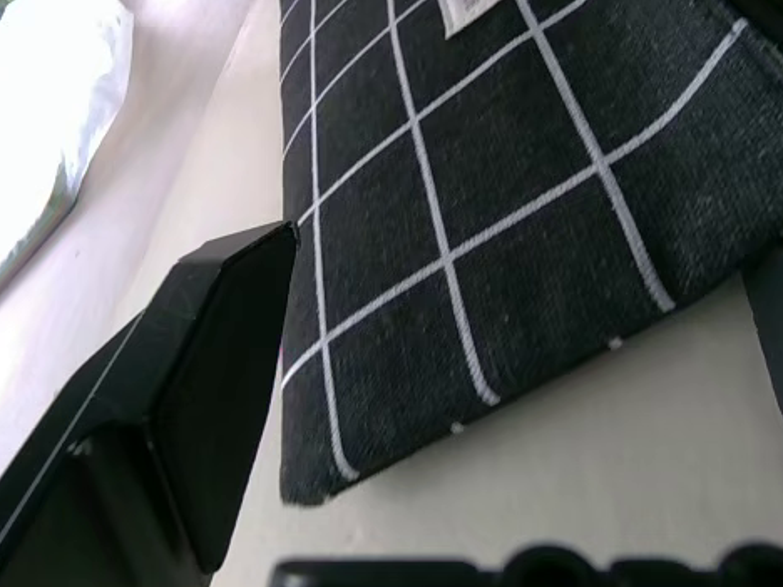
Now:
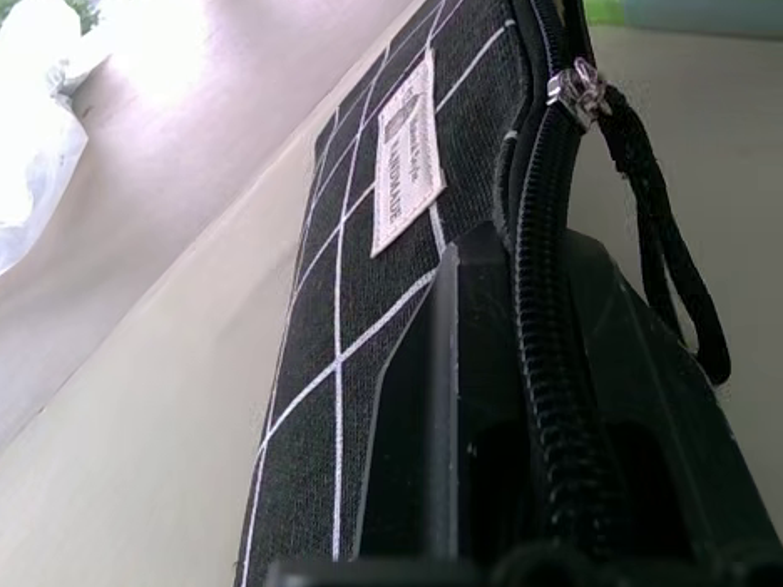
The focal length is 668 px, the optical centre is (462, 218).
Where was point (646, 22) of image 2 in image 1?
out of view
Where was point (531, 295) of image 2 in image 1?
on the gripper
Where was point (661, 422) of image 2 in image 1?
on the gripper
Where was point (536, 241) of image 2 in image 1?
on the gripper
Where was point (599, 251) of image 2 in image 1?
on the gripper
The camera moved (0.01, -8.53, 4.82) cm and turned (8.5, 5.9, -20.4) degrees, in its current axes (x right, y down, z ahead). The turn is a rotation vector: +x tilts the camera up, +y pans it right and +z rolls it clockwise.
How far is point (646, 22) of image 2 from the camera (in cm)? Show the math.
Same point in image 1: out of view, so can't triangulate
Depth by eye ~ 22.2 cm
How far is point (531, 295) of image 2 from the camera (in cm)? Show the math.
Same point in image 1: it moves with the camera, so can't triangulate
Depth by eye ~ 6.8 cm
